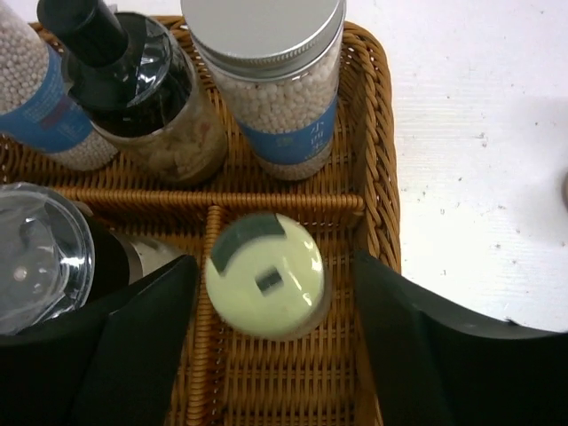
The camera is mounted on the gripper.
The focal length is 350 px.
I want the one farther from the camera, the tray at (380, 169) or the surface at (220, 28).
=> tray at (380, 169)
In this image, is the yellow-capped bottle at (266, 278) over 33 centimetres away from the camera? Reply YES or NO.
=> NO.
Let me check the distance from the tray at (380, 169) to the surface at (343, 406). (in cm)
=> 15.0
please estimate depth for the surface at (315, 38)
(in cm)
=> 11.5
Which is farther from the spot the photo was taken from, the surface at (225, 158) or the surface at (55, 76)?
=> surface at (225, 158)
